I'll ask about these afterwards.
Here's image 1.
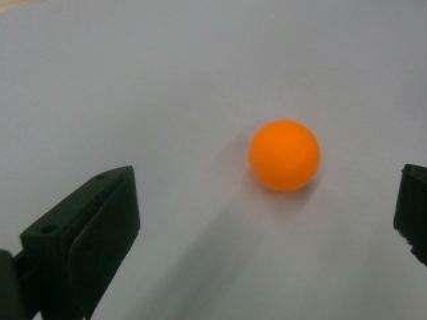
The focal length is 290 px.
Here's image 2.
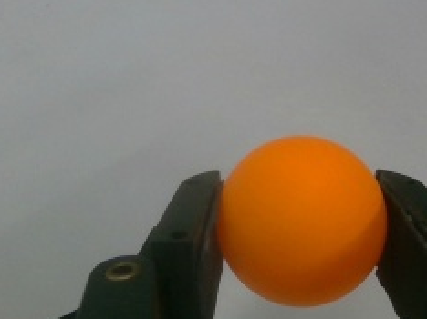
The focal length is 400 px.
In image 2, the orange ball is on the right.
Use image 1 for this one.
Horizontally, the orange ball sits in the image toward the right.
